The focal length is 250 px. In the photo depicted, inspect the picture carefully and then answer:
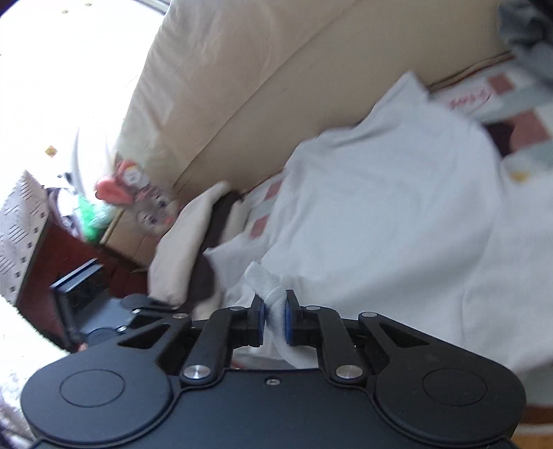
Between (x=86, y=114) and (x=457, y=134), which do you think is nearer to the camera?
(x=457, y=134)

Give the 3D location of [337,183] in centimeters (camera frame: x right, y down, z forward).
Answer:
(12.3, -10.5, 46.0)

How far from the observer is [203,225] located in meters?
0.66

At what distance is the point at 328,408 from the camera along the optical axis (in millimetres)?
45

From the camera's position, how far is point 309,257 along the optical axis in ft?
1.39

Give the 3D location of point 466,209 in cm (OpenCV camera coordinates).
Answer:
(21.1, -3.3, 21.5)

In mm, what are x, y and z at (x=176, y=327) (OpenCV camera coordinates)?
(-32, 30, 78)

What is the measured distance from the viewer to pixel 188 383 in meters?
0.05

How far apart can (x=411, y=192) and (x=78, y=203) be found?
1.22m

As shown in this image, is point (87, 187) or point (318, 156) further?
point (87, 187)

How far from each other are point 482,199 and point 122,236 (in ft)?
4.13

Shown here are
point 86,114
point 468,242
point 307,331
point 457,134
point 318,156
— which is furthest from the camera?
point 86,114

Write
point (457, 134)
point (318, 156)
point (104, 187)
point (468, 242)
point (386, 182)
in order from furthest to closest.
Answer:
point (104, 187) > point (318, 156) > point (386, 182) > point (457, 134) > point (468, 242)

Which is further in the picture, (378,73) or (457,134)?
(378,73)

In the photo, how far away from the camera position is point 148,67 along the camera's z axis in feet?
1.79

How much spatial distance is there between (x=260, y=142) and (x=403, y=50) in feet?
1.50

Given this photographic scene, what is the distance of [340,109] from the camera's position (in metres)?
0.51

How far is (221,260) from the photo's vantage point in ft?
1.71

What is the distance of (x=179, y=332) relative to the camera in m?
0.08

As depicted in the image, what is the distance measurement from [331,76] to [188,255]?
1.753 feet

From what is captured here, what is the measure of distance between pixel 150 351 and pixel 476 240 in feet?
0.91

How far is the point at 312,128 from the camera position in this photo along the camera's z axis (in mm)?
591

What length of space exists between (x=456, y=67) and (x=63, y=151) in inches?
65.06
